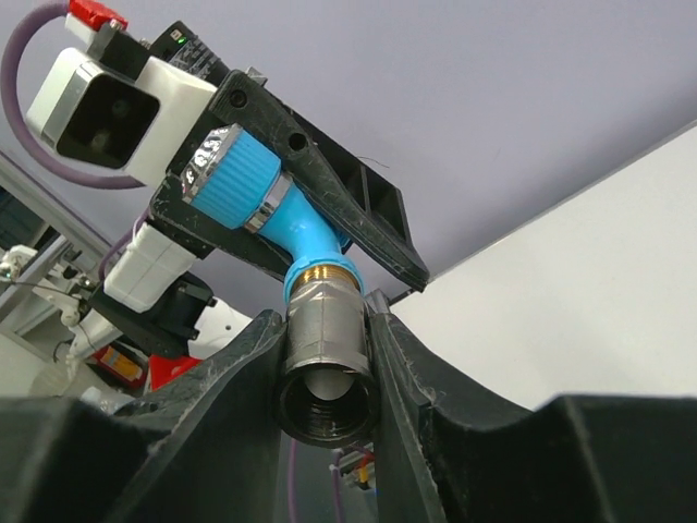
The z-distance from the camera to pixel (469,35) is 0.634 m.
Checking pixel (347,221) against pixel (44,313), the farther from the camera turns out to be pixel (44,313).
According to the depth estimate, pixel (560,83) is 0.695 m from the camera.
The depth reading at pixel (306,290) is 0.143 m.
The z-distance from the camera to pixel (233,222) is 0.187 m.
